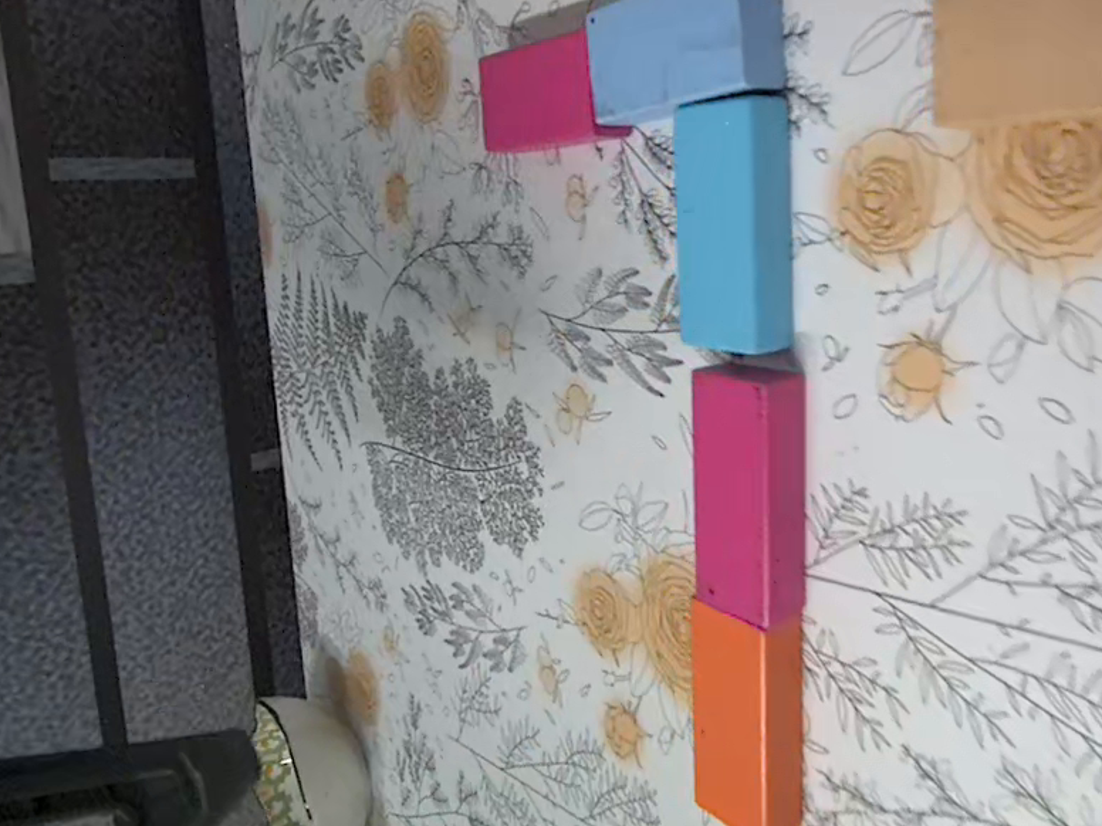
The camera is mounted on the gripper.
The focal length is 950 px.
The width of the magenta block seen at column 747, row 398 is one inch.
